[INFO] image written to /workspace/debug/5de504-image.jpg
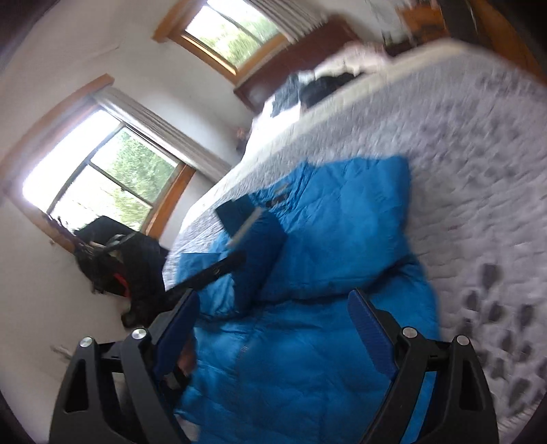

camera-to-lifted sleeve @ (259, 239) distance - 10.3 inches
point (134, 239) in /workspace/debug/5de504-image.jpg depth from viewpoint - 8.1 inches
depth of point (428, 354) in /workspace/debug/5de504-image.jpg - 2.1 inches
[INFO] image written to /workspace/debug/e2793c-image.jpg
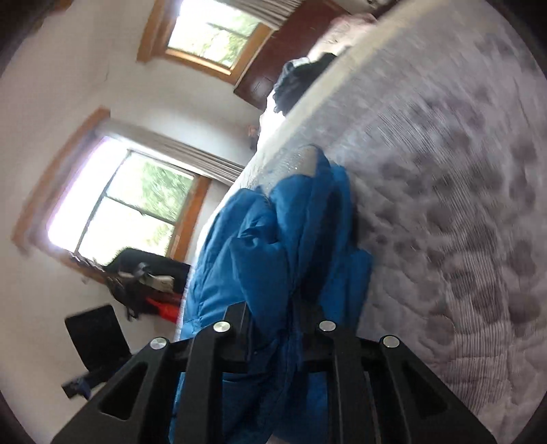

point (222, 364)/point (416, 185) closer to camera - point (222, 364)
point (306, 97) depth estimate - 17.2 inches
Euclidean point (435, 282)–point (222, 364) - 5.1 inches
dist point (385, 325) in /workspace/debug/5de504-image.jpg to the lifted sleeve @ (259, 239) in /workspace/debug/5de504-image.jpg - 7.9 inches
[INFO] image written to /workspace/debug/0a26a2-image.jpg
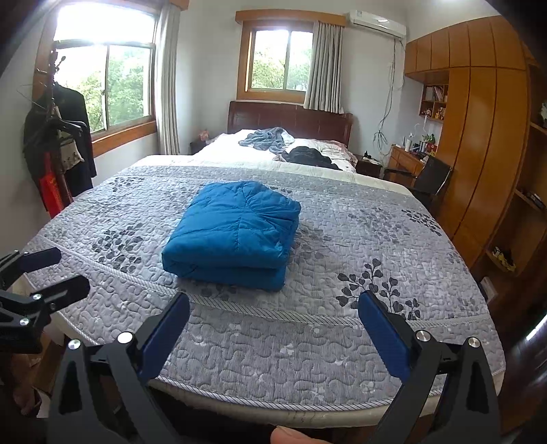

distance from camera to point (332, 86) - 88.9 inches
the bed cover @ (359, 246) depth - 18.9 inches
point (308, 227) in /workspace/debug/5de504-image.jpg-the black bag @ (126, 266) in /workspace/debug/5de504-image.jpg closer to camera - the black bag @ (126, 266) in /workspace/debug/5de504-image.jpg
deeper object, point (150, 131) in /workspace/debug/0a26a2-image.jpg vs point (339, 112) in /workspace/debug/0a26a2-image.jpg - point (339, 112) in /workspace/debug/0a26a2-image.jpg
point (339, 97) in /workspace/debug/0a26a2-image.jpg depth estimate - 91.8 inches
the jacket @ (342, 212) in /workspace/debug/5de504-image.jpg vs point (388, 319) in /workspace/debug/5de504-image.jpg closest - point (388, 319) in /workspace/debug/5de504-image.jpg
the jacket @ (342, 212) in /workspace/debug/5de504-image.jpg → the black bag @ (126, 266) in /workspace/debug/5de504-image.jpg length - 10.4 inches
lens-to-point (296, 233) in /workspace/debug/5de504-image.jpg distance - 11.5 inches
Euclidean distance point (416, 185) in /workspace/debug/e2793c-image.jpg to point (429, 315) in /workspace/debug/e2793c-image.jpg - 3.9 inches
